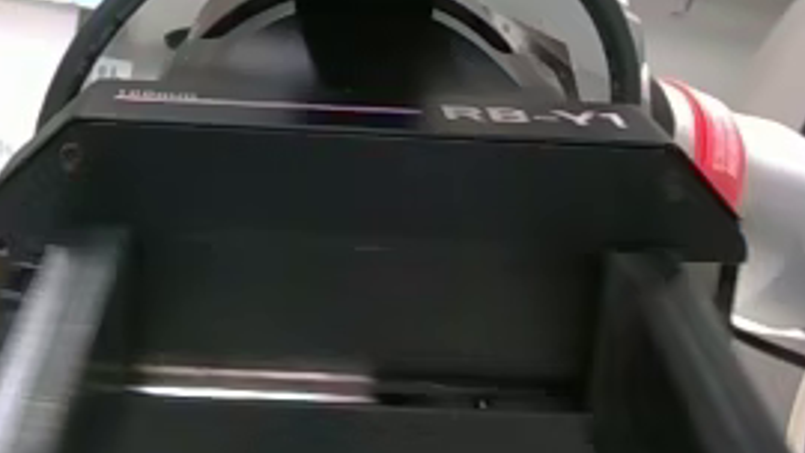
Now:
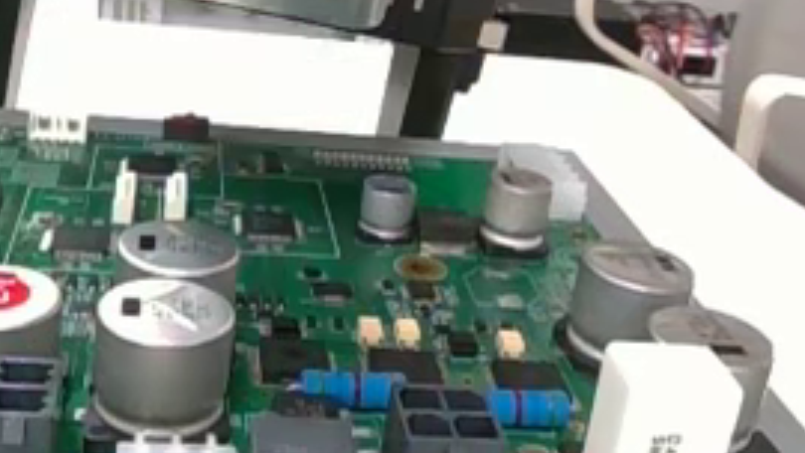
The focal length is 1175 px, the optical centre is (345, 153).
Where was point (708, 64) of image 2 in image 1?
hidden
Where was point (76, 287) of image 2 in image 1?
out of view
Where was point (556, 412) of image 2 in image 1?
out of view
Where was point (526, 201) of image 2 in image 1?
out of view
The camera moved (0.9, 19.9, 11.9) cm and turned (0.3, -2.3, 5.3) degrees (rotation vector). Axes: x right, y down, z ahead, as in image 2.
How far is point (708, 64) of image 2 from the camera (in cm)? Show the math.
Same point in image 1: hidden, so can't triangulate
Depth ~ 268.9 cm
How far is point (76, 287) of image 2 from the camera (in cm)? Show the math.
Same point in image 1: out of view, so can't triangulate
Depth ~ 19.9 cm
